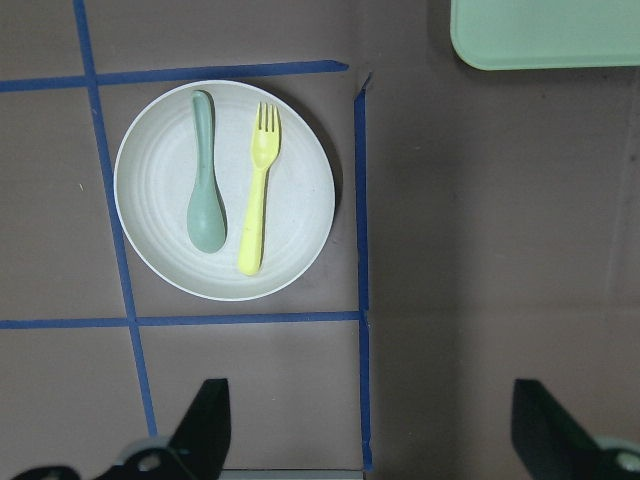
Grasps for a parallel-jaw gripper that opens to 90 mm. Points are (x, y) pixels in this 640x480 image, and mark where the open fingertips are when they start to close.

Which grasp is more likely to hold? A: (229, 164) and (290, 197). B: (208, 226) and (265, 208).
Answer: A

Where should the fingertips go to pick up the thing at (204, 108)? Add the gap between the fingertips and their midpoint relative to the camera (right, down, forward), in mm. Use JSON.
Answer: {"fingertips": [[173, 213], [229, 192]], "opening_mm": 59, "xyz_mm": [-120, -35, 443]}

